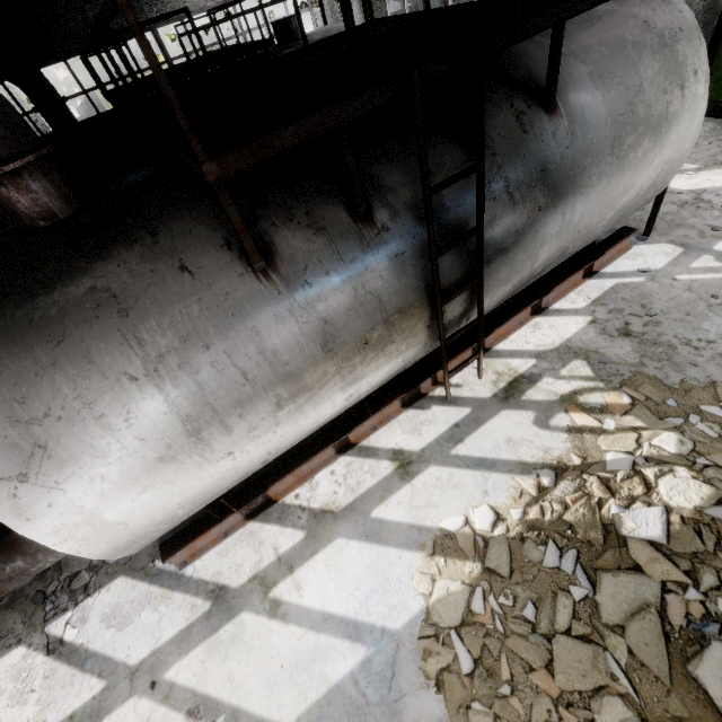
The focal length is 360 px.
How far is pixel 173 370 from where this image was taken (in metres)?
2.94

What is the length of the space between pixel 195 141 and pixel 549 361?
5197 millimetres

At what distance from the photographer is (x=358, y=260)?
132 inches

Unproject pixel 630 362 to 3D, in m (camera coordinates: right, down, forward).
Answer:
(3.78, 0.02, 5.07)

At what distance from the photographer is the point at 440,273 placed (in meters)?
3.76

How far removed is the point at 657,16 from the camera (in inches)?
171

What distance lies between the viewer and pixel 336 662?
3.62m

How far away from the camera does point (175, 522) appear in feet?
12.8

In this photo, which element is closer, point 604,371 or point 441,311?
point 441,311

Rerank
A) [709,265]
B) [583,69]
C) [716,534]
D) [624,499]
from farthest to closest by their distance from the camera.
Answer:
[709,265]
[583,69]
[624,499]
[716,534]

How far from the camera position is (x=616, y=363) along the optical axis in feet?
16.8

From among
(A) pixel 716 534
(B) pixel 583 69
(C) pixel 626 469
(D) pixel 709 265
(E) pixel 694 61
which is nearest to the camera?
(A) pixel 716 534

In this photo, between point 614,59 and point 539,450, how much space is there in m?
4.63

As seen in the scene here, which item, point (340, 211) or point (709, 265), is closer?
point (340, 211)

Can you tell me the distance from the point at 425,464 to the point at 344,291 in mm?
2675

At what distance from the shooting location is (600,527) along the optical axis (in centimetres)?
341

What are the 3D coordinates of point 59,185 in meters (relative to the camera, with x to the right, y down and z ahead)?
(-2.54, -1.47, 3.04)

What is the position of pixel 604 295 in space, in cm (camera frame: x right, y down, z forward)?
(406, -110, 602)

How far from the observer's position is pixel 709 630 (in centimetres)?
271

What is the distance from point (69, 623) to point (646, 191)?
966 cm

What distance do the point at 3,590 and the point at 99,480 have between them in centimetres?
270

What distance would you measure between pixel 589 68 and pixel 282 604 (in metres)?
6.92

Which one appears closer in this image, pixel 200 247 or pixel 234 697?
pixel 200 247
